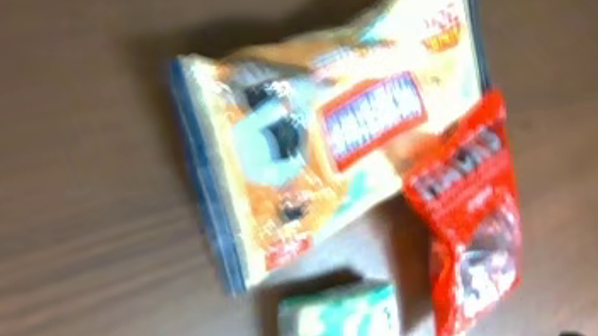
[request] What distance is the surface at [471, 229] from the camera at? Use a full sentence.
[reply] Judging by eye, the surface at [471, 229] is 37.8 cm from the camera.
[request] What distance separates the surface at [267, 224] from the camera? Use a full sentence.
[reply] The camera's distance to the surface at [267, 224] comes out to 30.2 cm.
[request] ok so the surface at [359, 167] and the surface at [236, 97], which one is further away from the camera in this shot
Use a full sentence.
[reply] Between the surface at [359, 167] and the surface at [236, 97], the one lying at greater depth is the surface at [359, 167].
[request] Quick one: depth of the surface at [56, 309]? Use a full sentence.
[reply] From the viewpoint of this photo, the surface at [56, 309] is 26.3 cm away.
[request] Can you tell how far the surface at [411, 308] is from the camera? Use a full sentence.
[reply] Measured from the camera, the surface at [411, 308] is 40.3 cm away.
[request] What's the depth of the surface at [36, 100] in this frame? Use a full sentence.
[reply] The z-distance from the camera to the surface at [36, 100] is 25.5 cm.
[request] Compute the norm of the vector from the surface at [36, 100] to the surface at [471, 229]. Use a full sentence.
[reply] As the crow flies, the surface at [36, 100] to the surface at [471, 229] is 28.0 cm.
